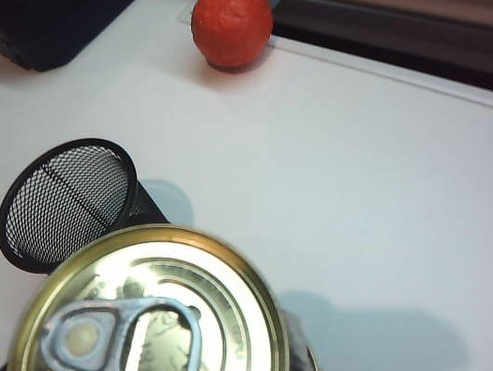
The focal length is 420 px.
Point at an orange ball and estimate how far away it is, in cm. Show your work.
Pixel: (231, 20)
Edge pixels: (191, 24), (272, 24)
Size in pixels = 272 - 191 = 81 px
Physical size: about 7.1 cm
Distance from the camera = focal length * physical size / size in pixels = 420 * 7.1 / 81 = 36.8 cm
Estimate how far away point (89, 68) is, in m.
0.491
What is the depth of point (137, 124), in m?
0.413
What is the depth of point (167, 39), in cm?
47.4
